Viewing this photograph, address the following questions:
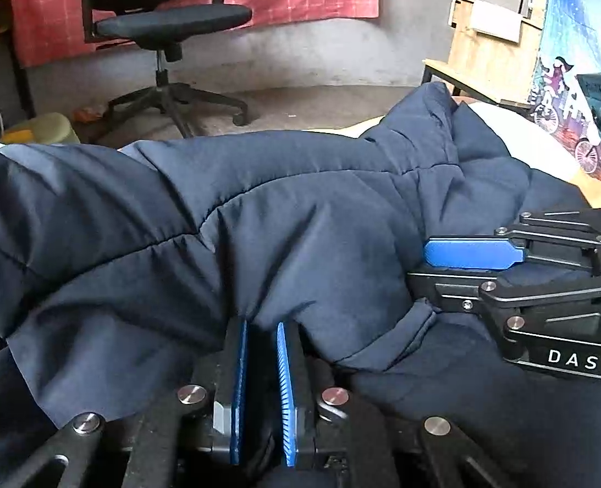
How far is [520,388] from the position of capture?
0.311 feet

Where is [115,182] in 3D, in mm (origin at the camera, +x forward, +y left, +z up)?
(109, 67, 23)

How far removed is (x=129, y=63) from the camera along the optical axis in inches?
47.85

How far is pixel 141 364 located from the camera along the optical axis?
89 mm

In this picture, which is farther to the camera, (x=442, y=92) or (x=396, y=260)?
(x=442, y=92)

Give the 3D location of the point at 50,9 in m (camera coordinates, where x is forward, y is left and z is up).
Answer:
(0.807, 0.936, 0.946)

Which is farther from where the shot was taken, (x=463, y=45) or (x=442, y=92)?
(x=463, y=45)

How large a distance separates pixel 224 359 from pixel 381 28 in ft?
7.016

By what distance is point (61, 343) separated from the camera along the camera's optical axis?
0.082m

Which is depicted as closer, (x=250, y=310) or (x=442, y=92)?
(x=250, y=310)

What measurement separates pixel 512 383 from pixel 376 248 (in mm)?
77

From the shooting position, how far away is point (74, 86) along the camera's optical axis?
1.149m

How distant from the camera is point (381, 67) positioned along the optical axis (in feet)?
6.188

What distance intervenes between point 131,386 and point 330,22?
1.931 metres

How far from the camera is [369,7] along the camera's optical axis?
1.521 metres

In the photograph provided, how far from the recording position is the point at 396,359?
0.111 m

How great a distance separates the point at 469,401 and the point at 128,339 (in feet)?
0.361

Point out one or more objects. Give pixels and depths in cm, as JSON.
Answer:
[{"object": "large dark navy puffer jacket", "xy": [156, 226], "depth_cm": 11.1}, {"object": "black office chair", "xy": [153, 16], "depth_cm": 80.2}, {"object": "wooden table", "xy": [485, 61], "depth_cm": 105.4}]
